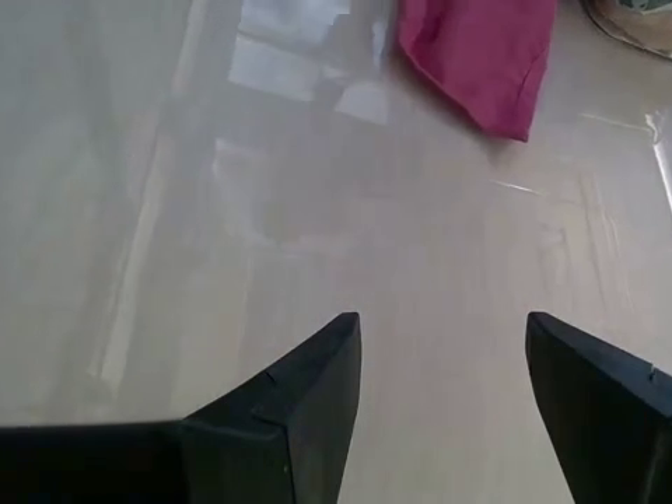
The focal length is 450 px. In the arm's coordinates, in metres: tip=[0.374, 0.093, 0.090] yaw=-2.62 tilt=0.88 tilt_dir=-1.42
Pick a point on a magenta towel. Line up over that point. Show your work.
Magenta towel: pixel (473, 42)
Where the gripper would land: (335, 388)
Gap right in the image ≈ 0.070 m
Gap up in the image ≈ 0.216 m
Image right, in the arm's axes = (cos(yaw), sin(yaw)) = (cos(-2.62), sin(-2.62)) = (-0.867, -0.498)
Image up, in the arm's axes = (-sin(yaw), cos(yaw)) = (0.498, -0.867)
Move = gap right × image right + gap up × image up = 0.070 × (-0.867, -0.498) + 0.216 × (0.498, -0.867) = (0.047, -0.222) m
New position = tip + move = (0.374, 0.093) + (0.047, -0.222) = (0.421, -0.129) m
Length of the move = √(0.047² + (-0.222)²) = 0.227 m
Lined up to begin with (within 0.02 m)? 0.227 ≥ 0.02, so no
